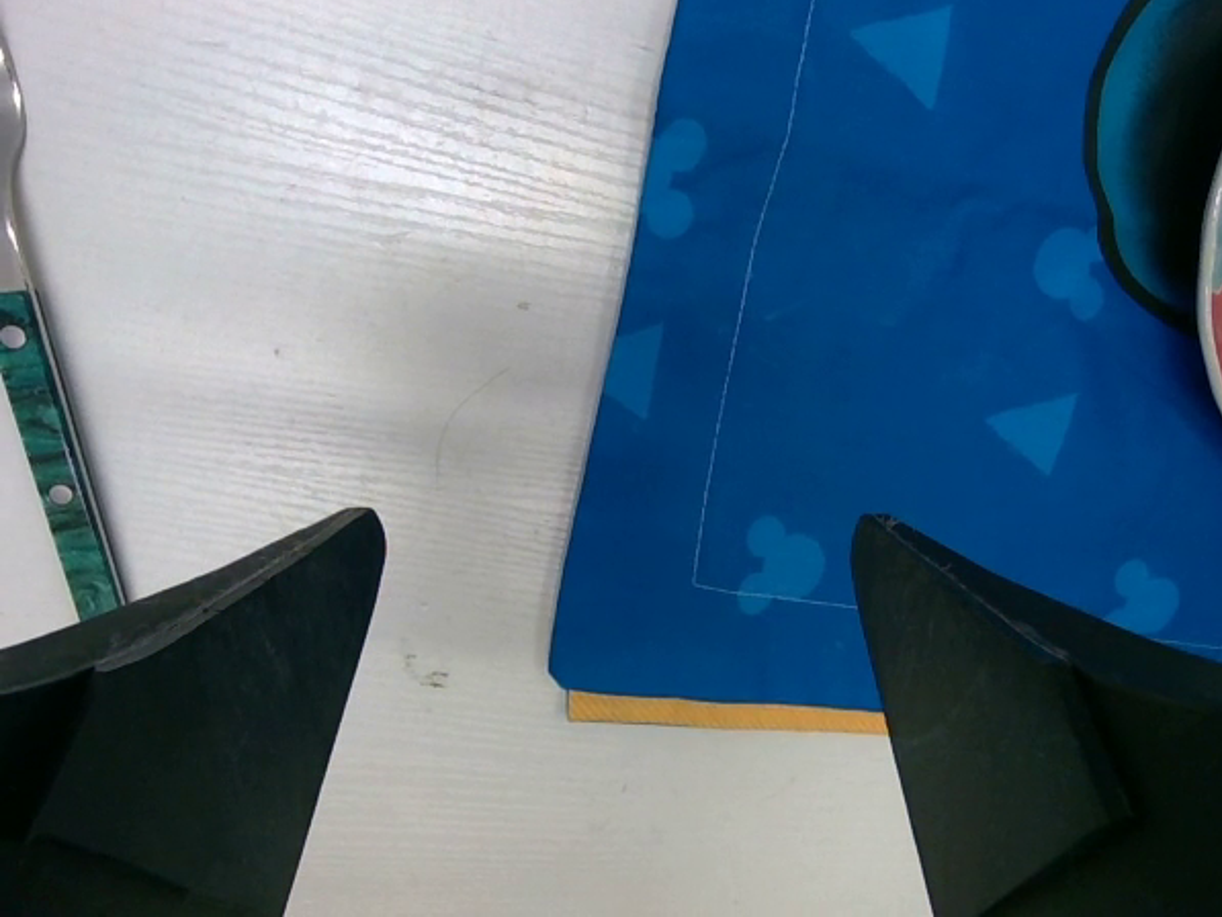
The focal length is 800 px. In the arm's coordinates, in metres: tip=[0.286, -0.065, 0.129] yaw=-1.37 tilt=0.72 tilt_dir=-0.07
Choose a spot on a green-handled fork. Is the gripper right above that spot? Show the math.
Green-handled fork: pixel (48, 447)
Where the gripper would land: (551, 425)
Error right in the image ≈ -0.144 m
Error up in the image ≈ 0.000 m
Image right, in the arm's axes = (cos(yaw), sin(yaw)) = (cos(-1.37), sin(-1.37)) = (0.199, -0.980)
Image up, in the arm's axes = (-sin(yaw), cos(yaw)) = (0.980, 0.199)
Move = error right × image right + error up × image up = -0.144 × (0.199, -0.980) + 0.000 × (0.980, 0.199) = (-0.029, 0.141) m
Target = tip + move = (0.286, -0.065) + (-0.029, 0.141) = (0.257, 0.076) m
Length of the move = √((-0.029)² + 0.141²) = 0.144 m
Lined up (within 0.02 m)? 0.144 ≥ 0.02, so no
